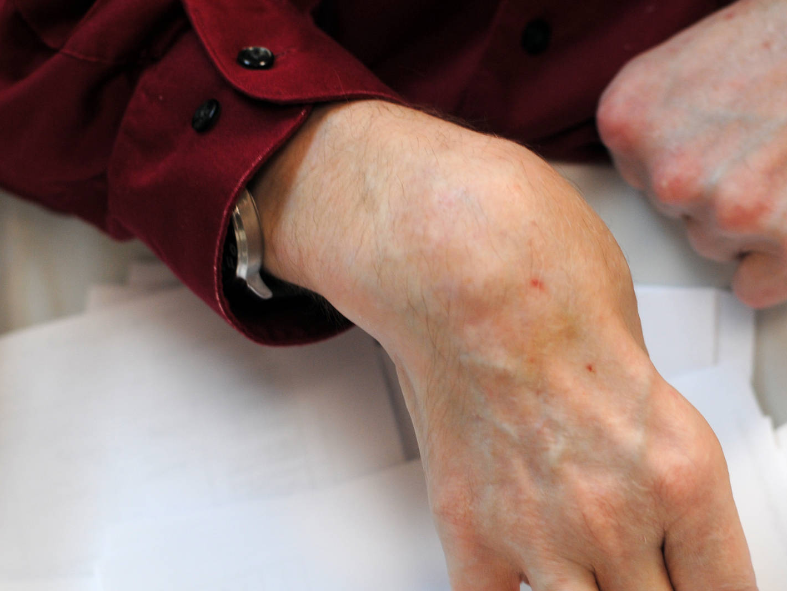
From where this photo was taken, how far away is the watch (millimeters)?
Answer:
350 millimeters.
